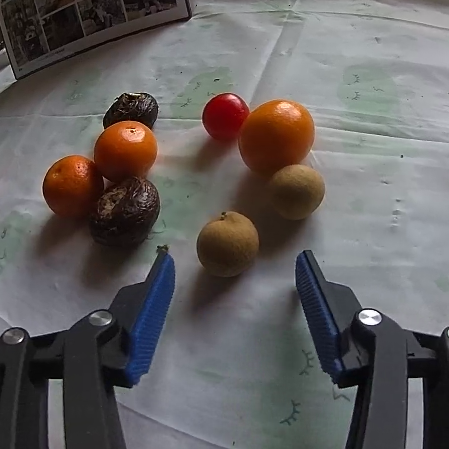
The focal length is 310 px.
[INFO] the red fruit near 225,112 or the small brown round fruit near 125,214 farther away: red fruit
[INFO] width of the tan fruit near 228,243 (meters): 0.027
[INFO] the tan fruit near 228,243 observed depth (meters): 0.121
